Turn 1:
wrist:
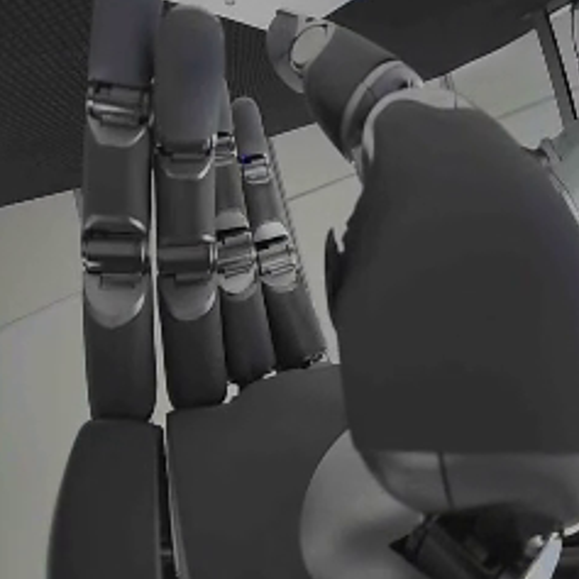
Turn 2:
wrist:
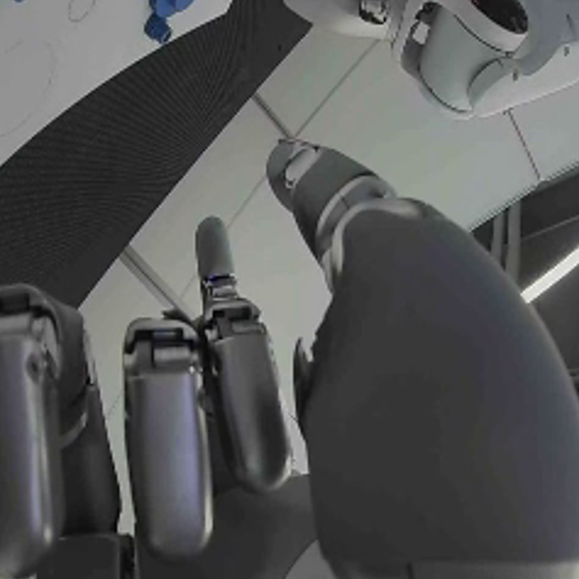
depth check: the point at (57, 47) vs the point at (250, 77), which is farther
point at (250, 77)
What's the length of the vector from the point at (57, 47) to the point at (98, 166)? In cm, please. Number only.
24.1
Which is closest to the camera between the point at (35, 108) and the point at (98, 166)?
point at (35, 108)
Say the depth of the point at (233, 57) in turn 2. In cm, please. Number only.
60.5
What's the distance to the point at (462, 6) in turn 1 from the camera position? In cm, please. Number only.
41.9
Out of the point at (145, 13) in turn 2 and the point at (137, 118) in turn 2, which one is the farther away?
point at (137, 118) in turn 2
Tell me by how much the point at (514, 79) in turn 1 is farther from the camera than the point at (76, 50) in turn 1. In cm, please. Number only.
80.9
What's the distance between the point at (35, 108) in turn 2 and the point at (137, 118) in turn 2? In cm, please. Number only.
23.3
